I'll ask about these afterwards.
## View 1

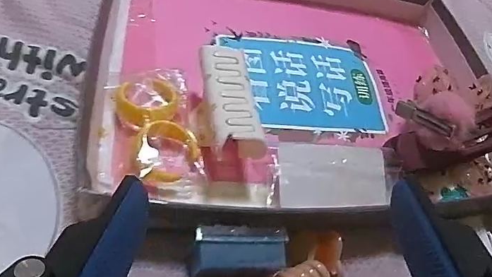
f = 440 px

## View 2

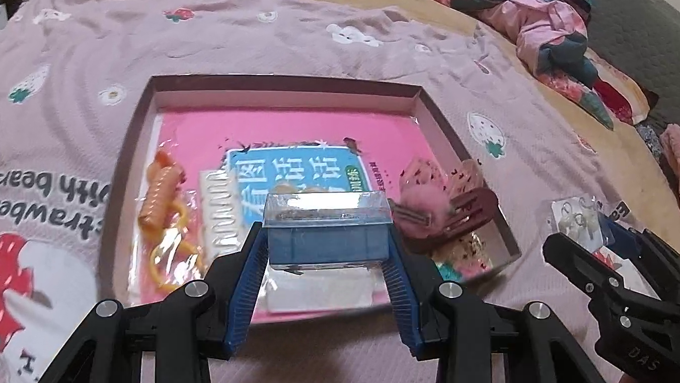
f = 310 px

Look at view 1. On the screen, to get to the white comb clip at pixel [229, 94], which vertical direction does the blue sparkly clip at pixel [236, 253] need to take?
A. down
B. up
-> B
